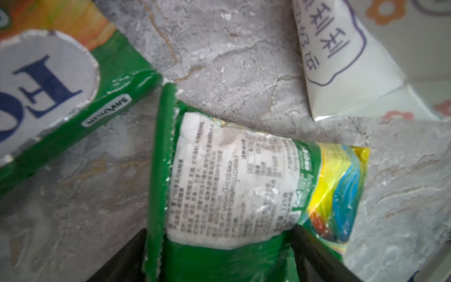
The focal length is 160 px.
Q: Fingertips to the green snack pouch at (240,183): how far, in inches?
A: 1.6 inches
